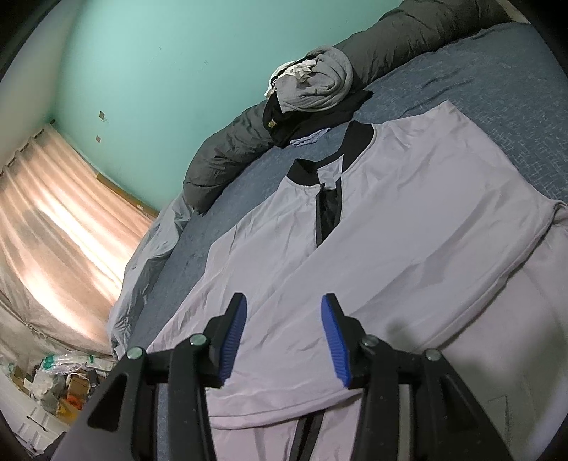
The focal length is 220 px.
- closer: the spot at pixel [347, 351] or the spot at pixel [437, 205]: spot at pixel [347, 351]
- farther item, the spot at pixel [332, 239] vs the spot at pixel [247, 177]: spot at pixel [247, 177]
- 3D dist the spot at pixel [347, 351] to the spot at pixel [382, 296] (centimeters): 10.7
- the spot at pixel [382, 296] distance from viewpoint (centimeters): 16.3
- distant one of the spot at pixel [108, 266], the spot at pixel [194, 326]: spot at pixel [108, 266]
